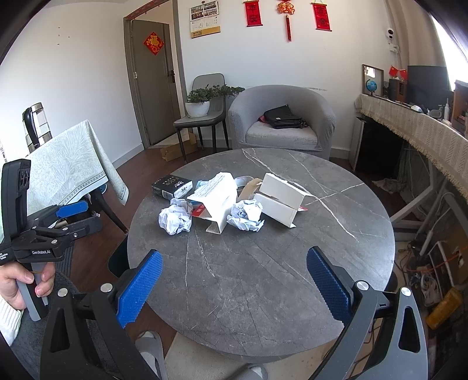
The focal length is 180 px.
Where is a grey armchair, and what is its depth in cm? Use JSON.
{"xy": [249, 132], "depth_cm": 114.4}
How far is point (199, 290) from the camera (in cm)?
18.6
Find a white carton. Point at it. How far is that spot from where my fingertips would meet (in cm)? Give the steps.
Where the fingertips would meet: pixel (235, 246), depth ≈ 12.9 cm
White carton: pixel (280, 198), depth ≈ 25.7 cm
Ahead = object depth - fingertip depth = 25.7 - 12.9 = 12.8 cm
Right of the fingertips ≈ 6.7 cm
Down from the fingertips ≈ -3.4 cm
Distance = √(ahead² + right² + down²) = √(12.8² + 6.7² + (-3.4)²) = 14.8 cm
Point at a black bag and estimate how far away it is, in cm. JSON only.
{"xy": [280, 117], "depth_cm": 122.9}
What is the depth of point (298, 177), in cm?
36.4
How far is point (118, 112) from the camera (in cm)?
172.5
